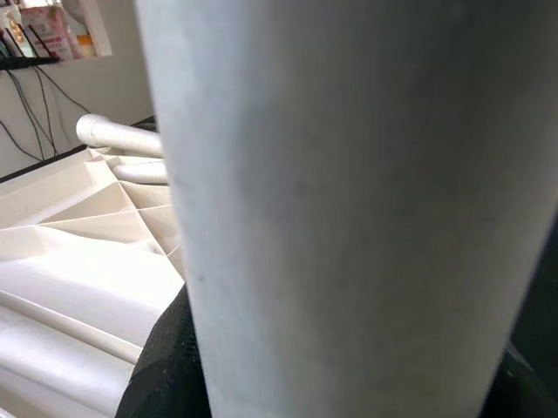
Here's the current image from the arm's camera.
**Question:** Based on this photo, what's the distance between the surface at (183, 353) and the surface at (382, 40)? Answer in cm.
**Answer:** 6

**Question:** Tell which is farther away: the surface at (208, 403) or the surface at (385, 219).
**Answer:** surface at (208, 403)

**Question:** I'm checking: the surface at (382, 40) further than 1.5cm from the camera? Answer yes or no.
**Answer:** Yes

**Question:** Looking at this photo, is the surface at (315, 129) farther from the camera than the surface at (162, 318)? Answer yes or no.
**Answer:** No

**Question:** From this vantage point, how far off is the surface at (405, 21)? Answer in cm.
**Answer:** 3

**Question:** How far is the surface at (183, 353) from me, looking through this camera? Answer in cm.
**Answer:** 6

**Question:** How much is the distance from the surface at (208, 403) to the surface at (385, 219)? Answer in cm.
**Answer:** 5

